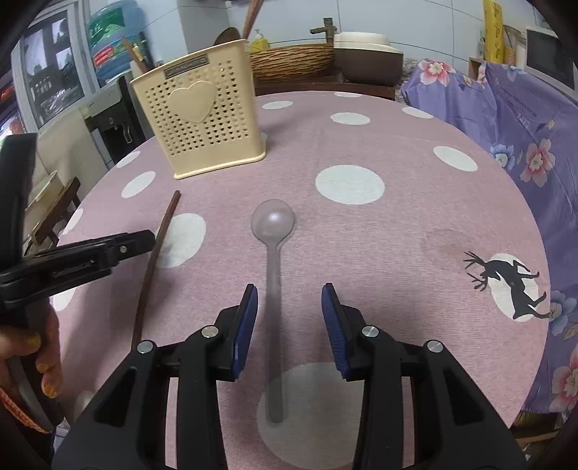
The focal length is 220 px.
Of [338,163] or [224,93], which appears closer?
[224,93]

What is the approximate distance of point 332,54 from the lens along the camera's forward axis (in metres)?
0.63

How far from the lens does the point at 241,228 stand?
195mm

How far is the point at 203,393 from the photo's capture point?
0.05 m

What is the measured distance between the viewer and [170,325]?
137 mm

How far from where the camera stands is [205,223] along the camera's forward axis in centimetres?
20.5

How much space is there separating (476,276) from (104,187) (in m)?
0.58

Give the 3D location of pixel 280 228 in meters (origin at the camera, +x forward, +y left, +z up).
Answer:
(0.184, 0.007, 0.004)

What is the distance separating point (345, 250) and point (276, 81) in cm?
79.5

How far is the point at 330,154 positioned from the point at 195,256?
0.637ft

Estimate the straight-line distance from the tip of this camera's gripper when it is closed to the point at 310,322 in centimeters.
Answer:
2.3

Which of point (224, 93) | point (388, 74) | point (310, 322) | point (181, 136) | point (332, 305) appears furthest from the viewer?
point (388, 74)

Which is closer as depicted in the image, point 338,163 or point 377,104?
point 338,163

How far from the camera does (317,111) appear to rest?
0.39m

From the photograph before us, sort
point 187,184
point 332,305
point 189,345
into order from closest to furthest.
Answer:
point 189,345 < point 332,305 < point 187,184

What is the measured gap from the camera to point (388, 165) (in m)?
0.23

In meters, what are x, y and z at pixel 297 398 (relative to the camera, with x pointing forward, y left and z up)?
(0.099, -0.004, -0.092)

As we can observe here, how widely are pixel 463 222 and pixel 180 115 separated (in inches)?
12.69

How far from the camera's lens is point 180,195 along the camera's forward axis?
0.812ft

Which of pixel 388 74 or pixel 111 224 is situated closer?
pixel 111 224

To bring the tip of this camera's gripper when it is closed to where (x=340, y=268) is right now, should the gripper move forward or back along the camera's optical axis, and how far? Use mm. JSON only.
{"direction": "forward", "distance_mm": 25}

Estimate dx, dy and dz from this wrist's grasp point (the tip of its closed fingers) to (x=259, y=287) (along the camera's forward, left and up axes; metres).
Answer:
(0.023, 0.022, -0.002)

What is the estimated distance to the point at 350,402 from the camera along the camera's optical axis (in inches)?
3.65

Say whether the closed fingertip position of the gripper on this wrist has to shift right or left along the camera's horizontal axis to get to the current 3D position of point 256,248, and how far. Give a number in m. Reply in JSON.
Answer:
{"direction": "left", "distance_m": 0.027}

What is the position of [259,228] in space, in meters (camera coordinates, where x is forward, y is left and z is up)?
(0.187, 0.026, 0.004)

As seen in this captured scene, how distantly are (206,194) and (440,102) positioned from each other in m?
0.71

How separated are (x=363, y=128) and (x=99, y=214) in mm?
454
